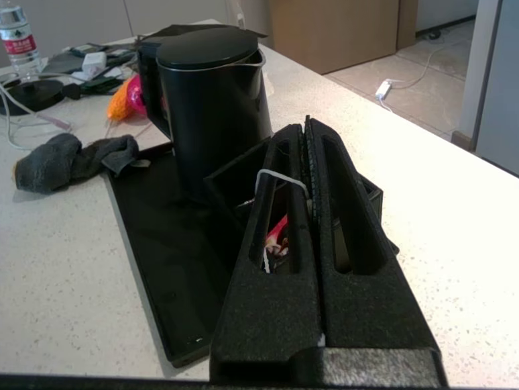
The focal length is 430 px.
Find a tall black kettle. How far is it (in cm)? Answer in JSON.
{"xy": [200, 65], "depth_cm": 45.1}
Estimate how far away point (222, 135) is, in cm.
49.6
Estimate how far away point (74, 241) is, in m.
0.520
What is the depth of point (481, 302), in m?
0.392
